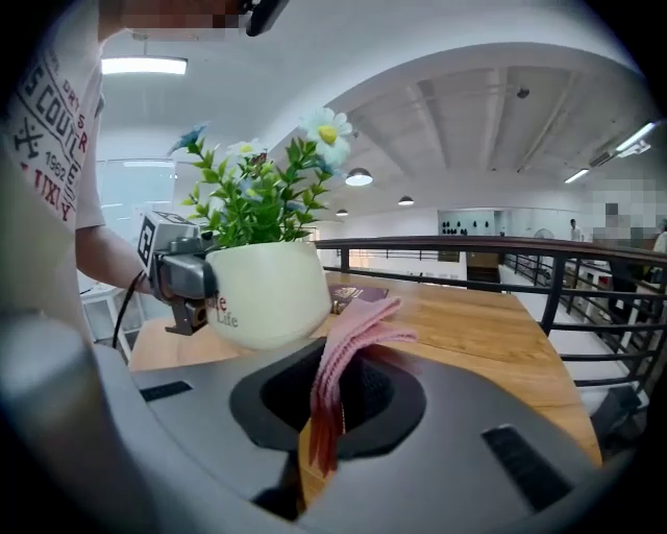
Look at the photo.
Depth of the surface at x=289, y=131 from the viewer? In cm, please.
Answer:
129 cm
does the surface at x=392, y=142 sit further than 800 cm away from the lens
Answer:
nope
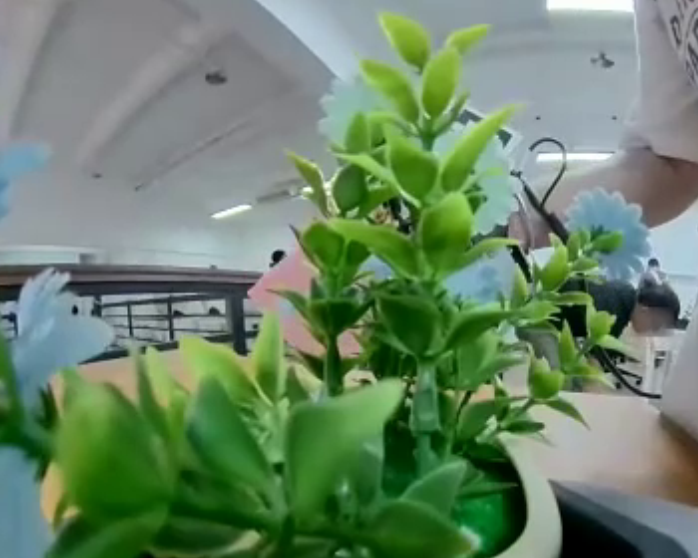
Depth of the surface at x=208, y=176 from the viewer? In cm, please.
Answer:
492 cm
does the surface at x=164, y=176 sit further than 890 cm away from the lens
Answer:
nope
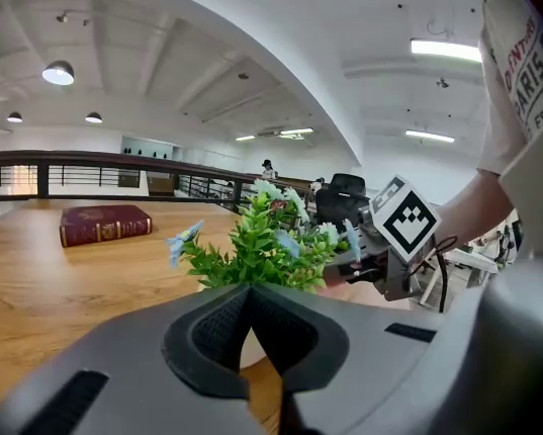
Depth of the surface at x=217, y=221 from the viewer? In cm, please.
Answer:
59 cm
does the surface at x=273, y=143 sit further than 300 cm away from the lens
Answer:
yep
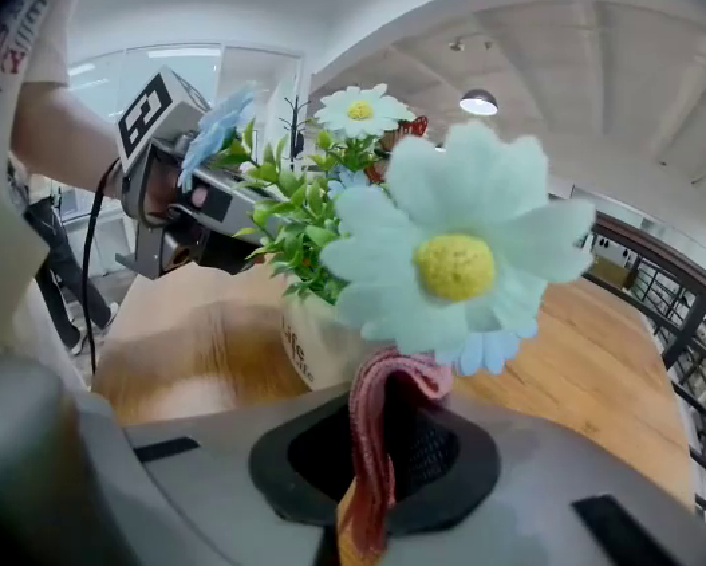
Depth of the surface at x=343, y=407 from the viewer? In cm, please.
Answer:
8 cm
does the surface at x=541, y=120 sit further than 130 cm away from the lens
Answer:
yep
